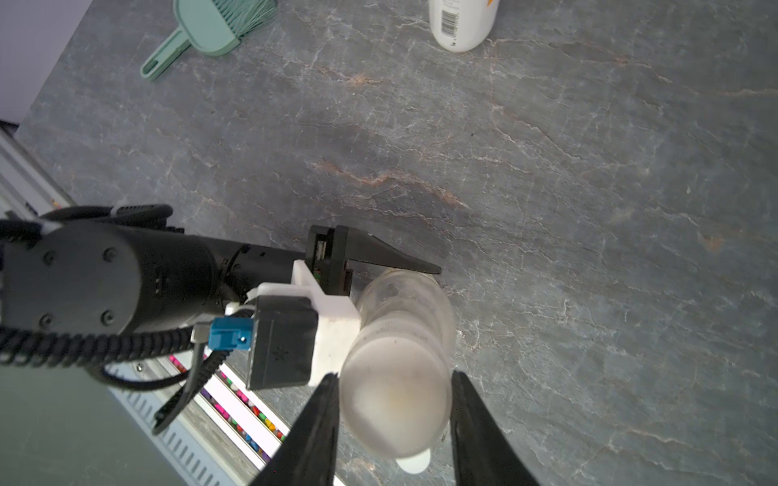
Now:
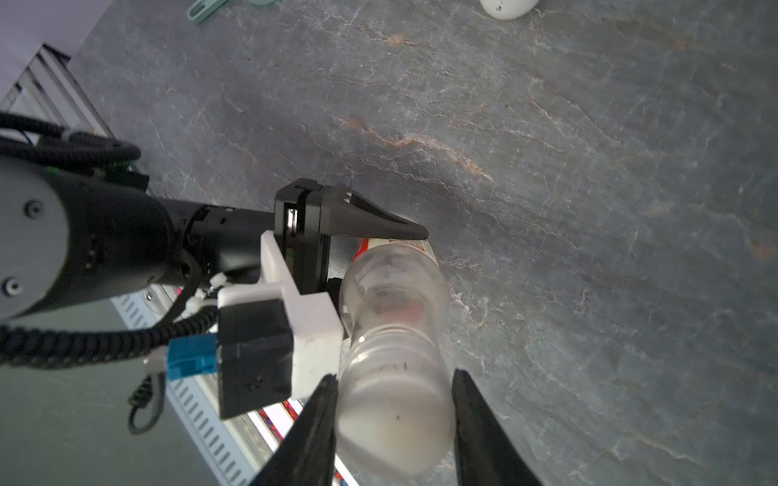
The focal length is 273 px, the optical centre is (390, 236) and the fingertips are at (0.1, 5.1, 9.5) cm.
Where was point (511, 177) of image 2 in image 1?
[485, 202]
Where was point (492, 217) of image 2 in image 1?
[472, 242]
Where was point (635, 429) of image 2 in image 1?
[625, 422]
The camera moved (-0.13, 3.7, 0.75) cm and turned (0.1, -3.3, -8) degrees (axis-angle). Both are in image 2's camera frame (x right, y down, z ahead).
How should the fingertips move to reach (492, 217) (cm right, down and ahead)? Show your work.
In image 1: (472, 242)
Lens distortion: small
Corrected for the turn = (472, 242) rotated by (-0.1, 3.3, 8) degrees = (488, 255)
Shift in y = 255 - 217 = 38 px
Pixels from centre = 255 - 236 = 19 px
Depth = (focal length * move down - pixels from centre * move ahead) / shift = (273 * 3.7 - 19 * 0.75) / 38 = (1010.1 - 14.25) / 38 = 995.85 / 38 = 26.2 cm
Right of the camera ~ 9.7 cm
Down from the camera ~ -1.7 cm
Offset = (right, down, depth) - fingertips = (9.7, -1.7, 26.2) - (0.1, 5.1, 9.5) = (9.6, -6.8, 16.7) cm
Between the fingers? no
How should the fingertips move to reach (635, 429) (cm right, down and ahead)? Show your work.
In image 1: (625, 422)
Lens distortion: small
Corrected for the turn = (625, 422) rotated by (-0.1, 3.3, 8) degrees = (624, 466)
Shift in y = 466 - 429 = 37 px
Pixels from centre = 466 - 236 = 230 px
Depth = (focal length * move down - pixels from centre * move ahead) / shift = (273 * 3.7 - 230 * 0.75) / 37 = (1010.1 - 172.5) / 37 = 837.6 / 37 = 22.6 cm
Right of the camera ~ 20.3 cm
Down from the camera ~ 15.0 cm
Offset = (right, down, depth) - fingertips = (20.3, 15.0, 22.6) - (0.1, 5.1, 9.5) = (20.2, 9.9, 13.1) cm
Between the fingers? no
